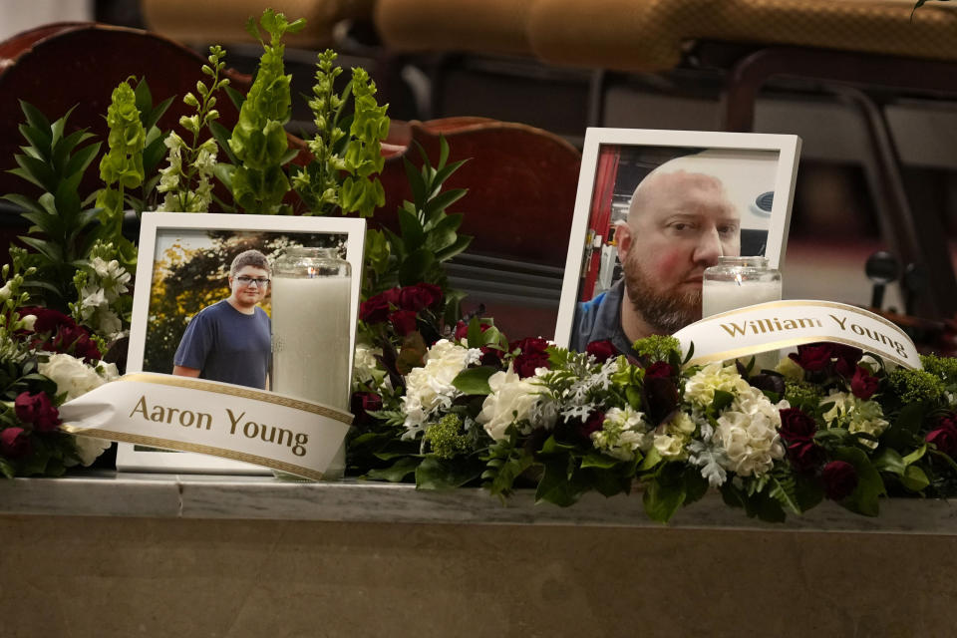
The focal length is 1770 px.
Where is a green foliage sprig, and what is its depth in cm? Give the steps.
Position in the image: (262, 127)
Edges: (254, 210), (276, 13)
Size in pixels = sqrt((276 - 254)**2 + (210 - 13)**2) = 198 px
Actual size ~ 21.0 cm
Distance = focal length * actual size / size in pixels = 1770 * 21.0 / 198 = 187.7 cm
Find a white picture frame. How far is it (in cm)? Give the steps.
Position in the image: (194, 232)
Edges: (119, 470), (272, 216)
Size in pixels = sqrt((272 - 119)**2 + (470 - 216)**2) = 297 px
Actual size ~ 30.2 cm
Distance = focal length * actual size / size in pixels = 1770 * 30.2 / 297 = 180.0 cm
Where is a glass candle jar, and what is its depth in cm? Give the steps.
Position in the image: (313, 330)
Edges: (307, 248), (325, 476)
Size in pixels = sqrt((325 - 307)**2 + (476 - 248)**2) = 229 px
Actual size ~ 22.1 cm
Distance = focal length * actual size / size in pixels = 1770 * 22.1 / 229 = 170.8 cm
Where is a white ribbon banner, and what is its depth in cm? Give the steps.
Position in the image: (211, 421)
Edges: (60, 407), (343, 439)
Size in pixels = sqrt((343 - 60)**2 + (439 - 407)**2) = 285 px
Actual size ~ 26.9 cm
Distance = focal length * actual size / size in pixels = 1770 * 26.9 / 285 = 167.1 cm
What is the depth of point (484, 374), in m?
1.731
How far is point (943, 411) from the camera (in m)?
1.745
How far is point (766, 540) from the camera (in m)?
1.781
